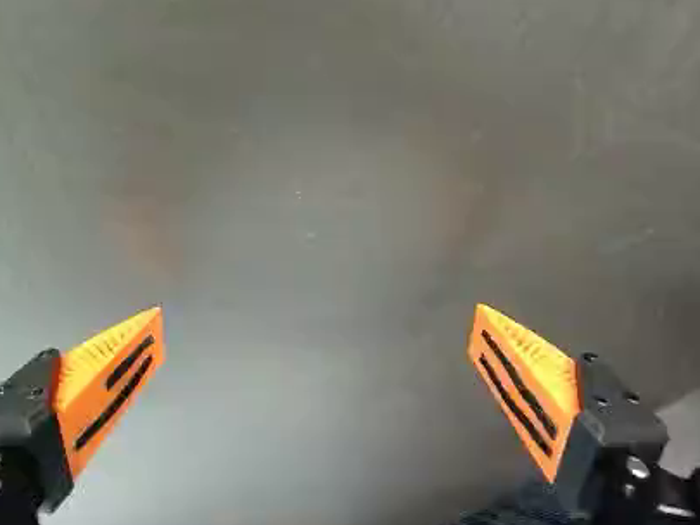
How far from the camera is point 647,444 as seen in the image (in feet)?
0.390

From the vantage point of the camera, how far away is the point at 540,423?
14.3 cm

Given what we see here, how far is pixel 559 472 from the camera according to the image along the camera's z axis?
0.134 m

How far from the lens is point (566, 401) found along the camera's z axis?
13.3 centimetres

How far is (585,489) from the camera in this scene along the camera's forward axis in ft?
0.407

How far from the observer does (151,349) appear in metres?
0.174

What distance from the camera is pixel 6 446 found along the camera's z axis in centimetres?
10.0
